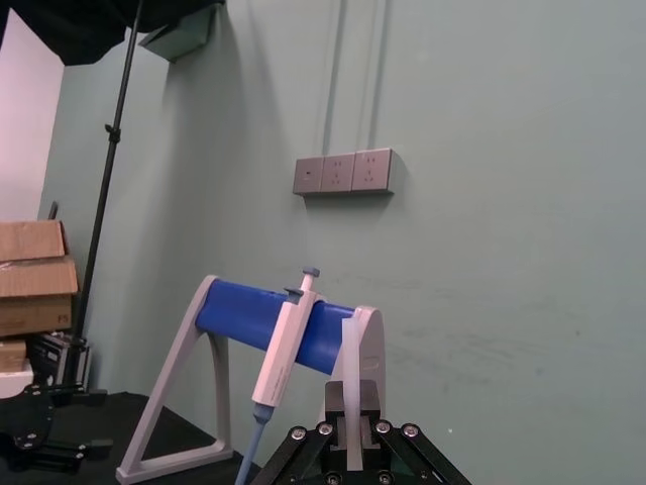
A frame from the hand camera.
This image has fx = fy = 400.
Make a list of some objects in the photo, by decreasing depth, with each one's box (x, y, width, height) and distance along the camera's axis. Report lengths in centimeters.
1. cardboard box: [0, 257, 78, 42]; 160.7 cm
2. cardboard box: [0, 220, 66, 42]; 160.4 cm
3. cardboard box: [0, 295, 72, 41]; 157.3 cm
4. cardboard box: [0, 341, 26, 32]; 147.4 cm
5. wall power socket: [293, 149, 106, 47]; 83.8 cm

